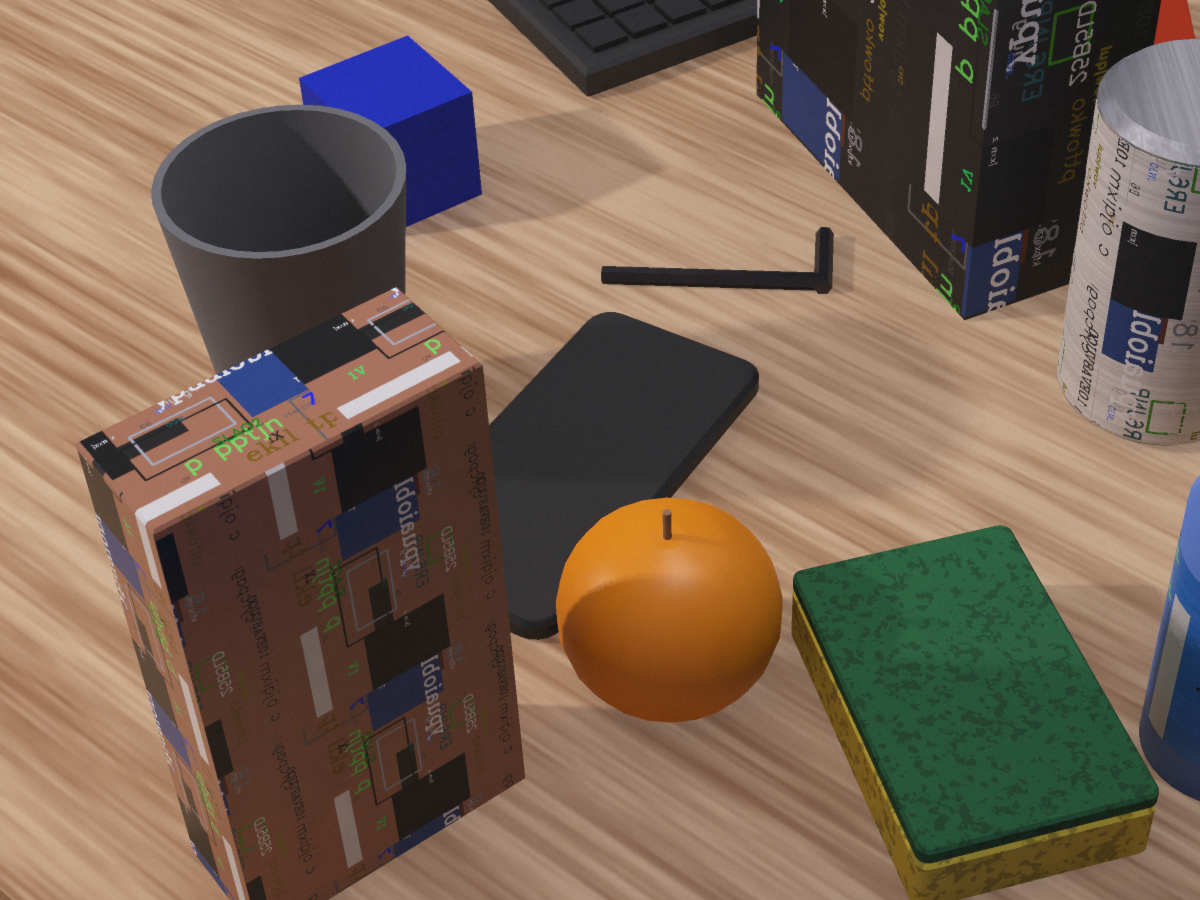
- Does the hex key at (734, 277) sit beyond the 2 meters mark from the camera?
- No.
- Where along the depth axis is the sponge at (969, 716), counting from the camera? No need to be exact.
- 0.60 meters.
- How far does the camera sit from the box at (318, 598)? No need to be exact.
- 0.53 meters.
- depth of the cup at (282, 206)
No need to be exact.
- 0.71 meters.
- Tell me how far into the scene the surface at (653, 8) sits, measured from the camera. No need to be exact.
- 0.90 meters.
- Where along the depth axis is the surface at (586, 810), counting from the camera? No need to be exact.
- 0.62 meters.
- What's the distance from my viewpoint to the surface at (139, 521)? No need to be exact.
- 0.48 meters.
